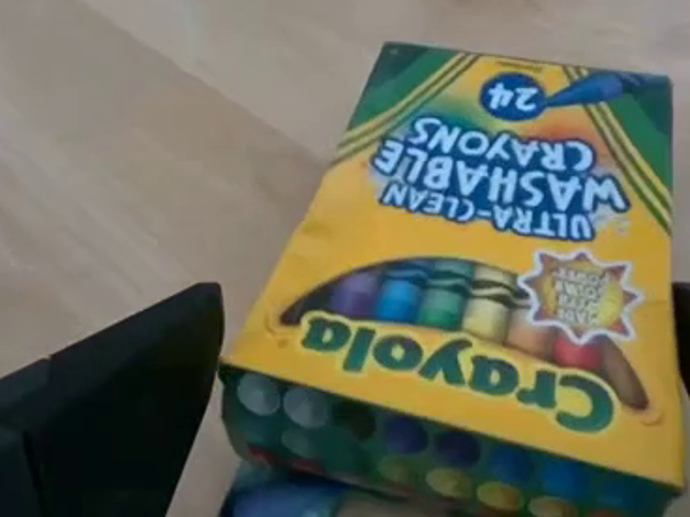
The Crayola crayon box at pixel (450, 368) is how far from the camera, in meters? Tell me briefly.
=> Around 0.097 meters.
